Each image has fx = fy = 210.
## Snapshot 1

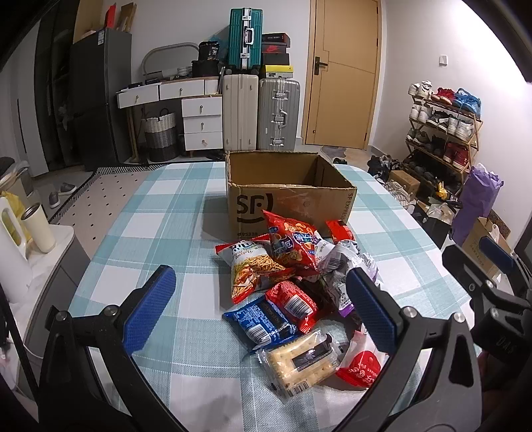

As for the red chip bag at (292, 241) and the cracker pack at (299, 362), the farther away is the red chip bag.
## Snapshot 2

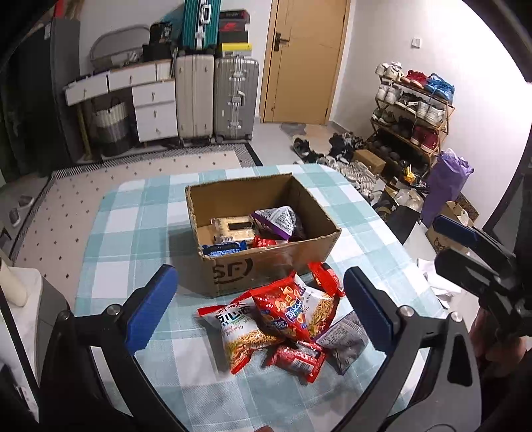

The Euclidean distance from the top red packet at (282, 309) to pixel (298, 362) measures 10.4 cm.
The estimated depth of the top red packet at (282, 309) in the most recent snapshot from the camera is 25.5 cm.
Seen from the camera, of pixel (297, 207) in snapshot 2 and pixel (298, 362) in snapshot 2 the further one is pixel (297, 207) in snapshot 2.
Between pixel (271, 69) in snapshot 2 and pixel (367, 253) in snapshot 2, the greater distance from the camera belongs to pixel (271, 69) in snapshot 2.
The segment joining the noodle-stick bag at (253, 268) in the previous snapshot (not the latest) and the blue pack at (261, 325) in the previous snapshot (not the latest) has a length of 7.7 cm.
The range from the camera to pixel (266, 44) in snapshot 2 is 194.9 cm.
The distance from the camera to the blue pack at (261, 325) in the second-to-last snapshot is 22.5 cm.
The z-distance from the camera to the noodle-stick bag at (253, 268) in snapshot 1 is 26.9 cm.
